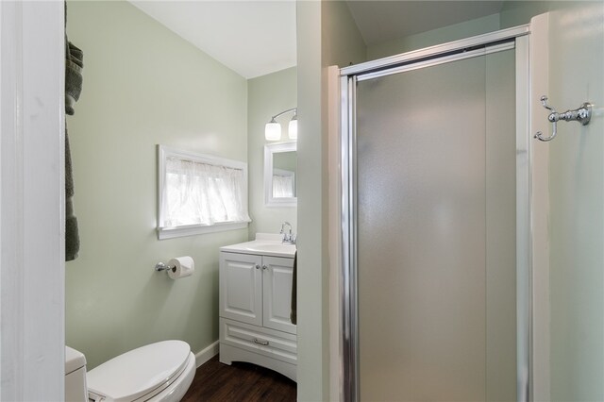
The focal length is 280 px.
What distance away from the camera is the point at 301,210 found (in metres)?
1.26

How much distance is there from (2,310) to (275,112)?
2.35 metres

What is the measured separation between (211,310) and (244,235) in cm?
68

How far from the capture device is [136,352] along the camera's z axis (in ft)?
4.73

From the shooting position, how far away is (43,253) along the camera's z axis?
1.05 feet

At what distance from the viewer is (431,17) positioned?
166 centimetres

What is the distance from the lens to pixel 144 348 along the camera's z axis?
1.48 metres

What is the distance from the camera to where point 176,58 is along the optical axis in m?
1.94

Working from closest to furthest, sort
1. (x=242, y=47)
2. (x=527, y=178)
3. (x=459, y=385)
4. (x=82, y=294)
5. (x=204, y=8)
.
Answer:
(x=527, y=178)
(x=459, y=385)
(x=82, y=294)
(x=204, y=8)
(x=242, y=47)

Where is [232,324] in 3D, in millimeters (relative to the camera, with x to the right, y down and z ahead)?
(-519, 922, 2080)

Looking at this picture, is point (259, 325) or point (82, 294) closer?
point (82, 294)

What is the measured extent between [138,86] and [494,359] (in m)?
2.30

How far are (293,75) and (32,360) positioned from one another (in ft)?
7.97

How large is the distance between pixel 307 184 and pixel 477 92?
79cm

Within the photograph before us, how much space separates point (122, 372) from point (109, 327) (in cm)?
38

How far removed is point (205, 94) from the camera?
217 centimetres

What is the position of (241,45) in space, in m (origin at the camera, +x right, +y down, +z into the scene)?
(-0.46, -1.17, 2.09)

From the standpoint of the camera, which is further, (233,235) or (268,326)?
(233,235)

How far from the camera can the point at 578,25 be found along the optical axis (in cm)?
69

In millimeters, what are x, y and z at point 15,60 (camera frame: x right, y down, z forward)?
(-311, -152, 302)

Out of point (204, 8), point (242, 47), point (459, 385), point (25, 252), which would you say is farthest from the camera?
point (242, 47)

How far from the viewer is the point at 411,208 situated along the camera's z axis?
48.7 inches

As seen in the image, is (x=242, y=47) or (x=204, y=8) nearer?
(x=204, y=8)
